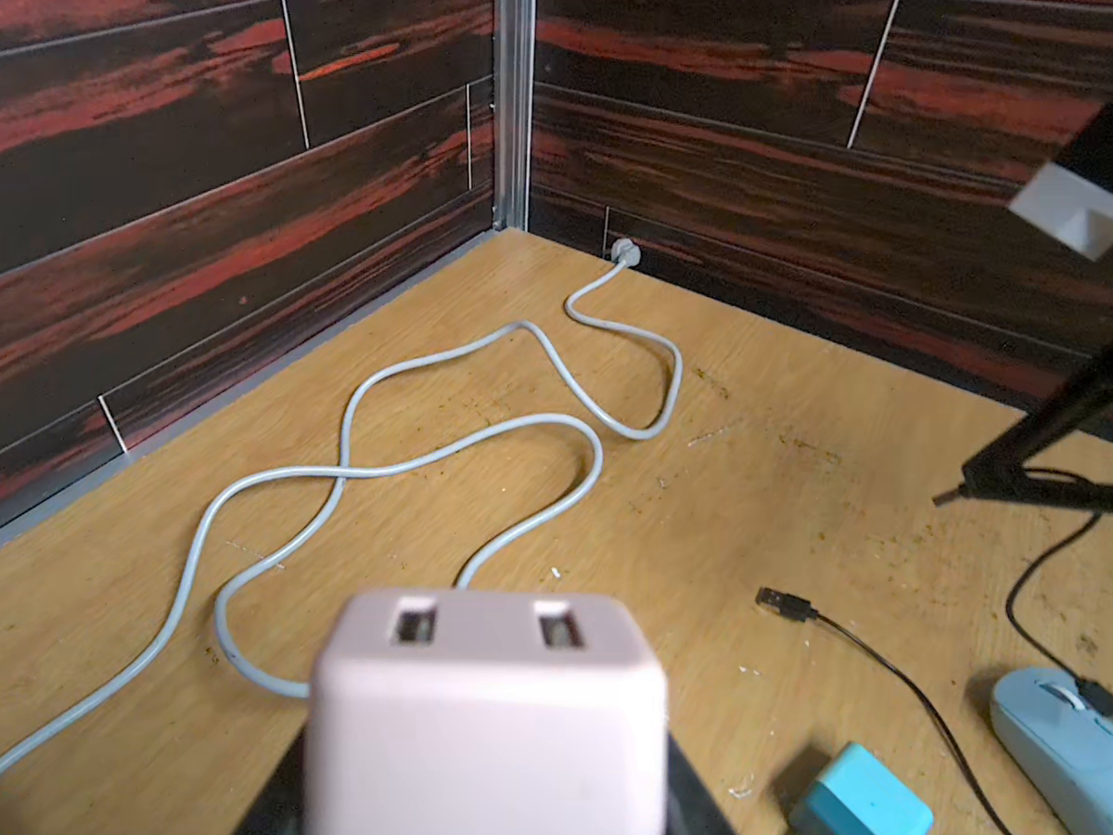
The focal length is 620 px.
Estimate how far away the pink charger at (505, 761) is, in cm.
6.9
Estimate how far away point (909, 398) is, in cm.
51.0
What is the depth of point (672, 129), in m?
0.61
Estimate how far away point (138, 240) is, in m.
0.44
